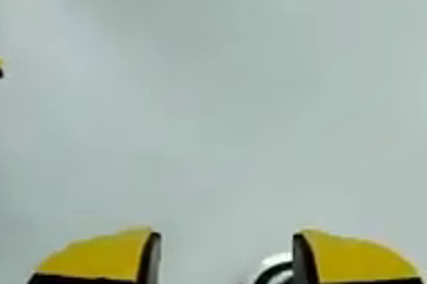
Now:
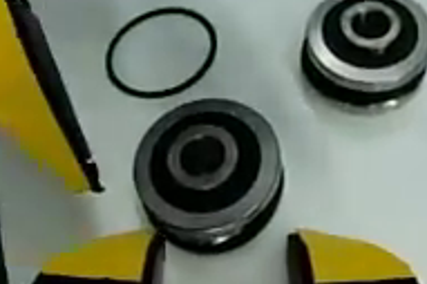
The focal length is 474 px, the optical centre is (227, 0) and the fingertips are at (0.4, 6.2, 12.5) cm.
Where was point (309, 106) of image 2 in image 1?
out of view
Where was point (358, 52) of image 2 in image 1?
out of view
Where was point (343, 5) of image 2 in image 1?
[262, 277]
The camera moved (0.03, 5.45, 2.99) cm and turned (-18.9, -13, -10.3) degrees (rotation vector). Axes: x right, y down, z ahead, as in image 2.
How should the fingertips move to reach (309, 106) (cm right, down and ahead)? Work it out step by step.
Same point in image 1: out of view, so can't triangulate
Estimated depth ≈ 15.2 cm
Right of the camera = (x - centre x) * depth / focal length = (309 - 227) * 15.2 / 474 = 2.6 cm
Down from the camera = (y - centre y) * depth / focal length = (106 - 0) * 15.2 / 474 = 3.4 cm
Offset = (right, down, depth) - fingertips = (2.6, 3.4, 15.2) - (0.4, 6.2, 12.5) = (2.2, -2.8, 2.7) cm
Between the fingers? no
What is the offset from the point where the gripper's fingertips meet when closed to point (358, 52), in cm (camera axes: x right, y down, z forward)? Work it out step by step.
Same point in image 1: out of view, so can't triangulate
Estimated depth ≈ 14.2 cm
Right of the camera ≈ 4.1 cm
Down from the camera ≈ 1.6 cm
Offset = (right, down, depth) - fingertips = (4.1, 1.6, 14.2) - (0.4, 6.2, 12.5) = (3.7, -4.6, 1.7) cm
Between the fingers? no
